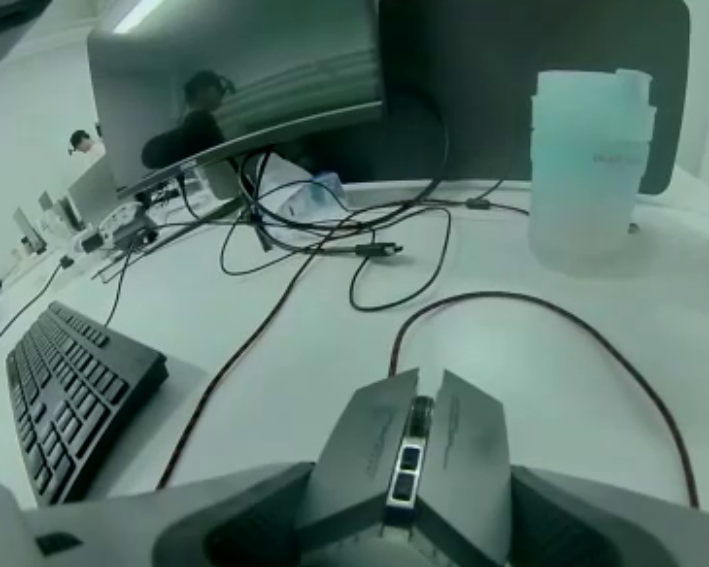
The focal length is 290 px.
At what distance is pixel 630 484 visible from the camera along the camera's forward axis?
2.52 inches

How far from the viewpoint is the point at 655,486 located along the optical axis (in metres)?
0.058

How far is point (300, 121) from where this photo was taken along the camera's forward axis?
29.9 centimetres

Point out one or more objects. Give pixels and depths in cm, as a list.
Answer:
- mouse (414, 459): 7.3 cm

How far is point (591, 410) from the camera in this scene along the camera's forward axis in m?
0.095

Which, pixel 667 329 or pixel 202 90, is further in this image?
pixel 202 90

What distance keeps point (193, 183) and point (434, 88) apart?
33.32 inches

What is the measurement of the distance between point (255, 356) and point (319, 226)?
181mm

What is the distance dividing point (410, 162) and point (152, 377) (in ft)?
1.259

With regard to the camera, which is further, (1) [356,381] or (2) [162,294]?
(2) [162,294]

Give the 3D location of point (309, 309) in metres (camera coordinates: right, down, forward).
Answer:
(-0.033, 0.019, 0.218)

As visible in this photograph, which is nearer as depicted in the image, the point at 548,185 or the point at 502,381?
the point at 502,381

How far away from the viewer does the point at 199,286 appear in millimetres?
310

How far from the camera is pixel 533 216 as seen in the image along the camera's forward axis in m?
0.192

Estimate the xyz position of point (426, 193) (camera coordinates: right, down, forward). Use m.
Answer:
(0.082, -0.109, 0.338)

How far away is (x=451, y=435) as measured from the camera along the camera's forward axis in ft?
0.250

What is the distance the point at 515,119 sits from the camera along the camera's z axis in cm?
29.5

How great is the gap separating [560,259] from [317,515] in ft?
0.695
